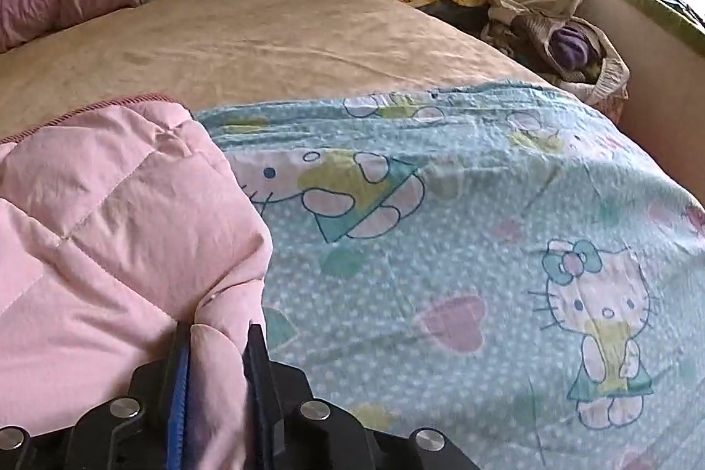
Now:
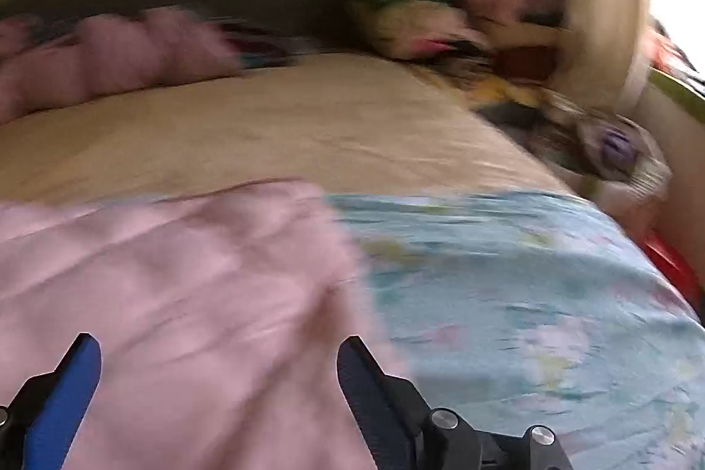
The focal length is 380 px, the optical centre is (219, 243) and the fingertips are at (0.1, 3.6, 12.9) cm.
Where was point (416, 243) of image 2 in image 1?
[379, 160]
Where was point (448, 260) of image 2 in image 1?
[435, 184]
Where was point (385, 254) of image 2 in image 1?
[335, 183]
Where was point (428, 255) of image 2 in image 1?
[403, 178]
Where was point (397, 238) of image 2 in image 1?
[347, 155]
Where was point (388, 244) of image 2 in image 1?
[337, 168]
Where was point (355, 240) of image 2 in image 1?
[281, 166]
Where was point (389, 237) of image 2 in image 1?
[335, 156]
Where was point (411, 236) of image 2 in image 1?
[367, 152]
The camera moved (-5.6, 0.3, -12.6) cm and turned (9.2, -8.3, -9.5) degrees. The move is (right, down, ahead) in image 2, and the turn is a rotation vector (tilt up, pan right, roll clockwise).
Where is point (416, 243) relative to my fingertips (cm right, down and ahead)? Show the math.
Same point in image 1: (379, 160)
Lens distortion: too large to triangulate
Depth ≈ 31.5 cm
Right of the camera ≈ 18.1 cm
Down from the camera ≈ -0.1 cm
From the fingertips = (right, down, depth) - fingertips = (18.1, -0.1, 31.5) - (0.1, 3.6, 12.9) = (18.0, -3.7, 18.6) cm
Between the fingers? no
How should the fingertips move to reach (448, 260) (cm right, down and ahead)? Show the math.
Same point in image 1: (435, 184)
Lens distortion: too large to triangulate
Depth ≈ 29.5 cm
Right of the camera ≈ 20.5 cm
Down from the camera ≈ 1.5 cm
From the fingertips = (right, down, depth) - fingertips = (20.5, 1.5, 29.5) - (0.1, 3.6, 12.9) = (20.4, -2.1, 16.6) cm
Between the fingers? no
